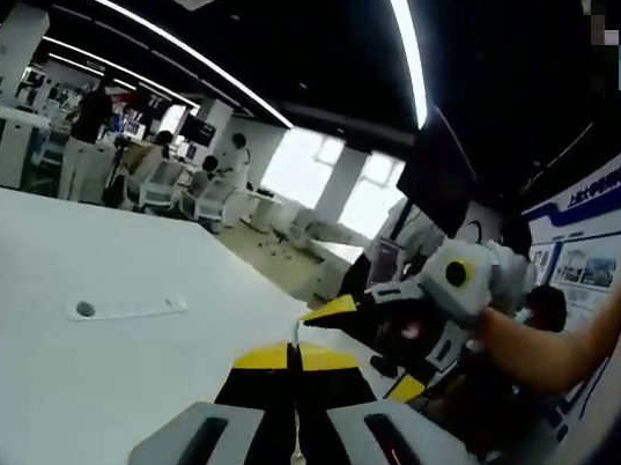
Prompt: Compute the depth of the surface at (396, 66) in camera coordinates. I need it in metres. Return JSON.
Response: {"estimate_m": 2.29}

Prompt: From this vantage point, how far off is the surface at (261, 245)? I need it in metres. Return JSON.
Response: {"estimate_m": 4.28}

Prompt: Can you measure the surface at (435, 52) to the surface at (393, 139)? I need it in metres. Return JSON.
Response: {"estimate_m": 2.47}

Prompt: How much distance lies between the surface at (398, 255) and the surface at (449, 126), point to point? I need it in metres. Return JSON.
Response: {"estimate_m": 0.61}

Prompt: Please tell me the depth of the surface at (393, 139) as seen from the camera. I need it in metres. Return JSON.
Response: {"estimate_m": 4.08}

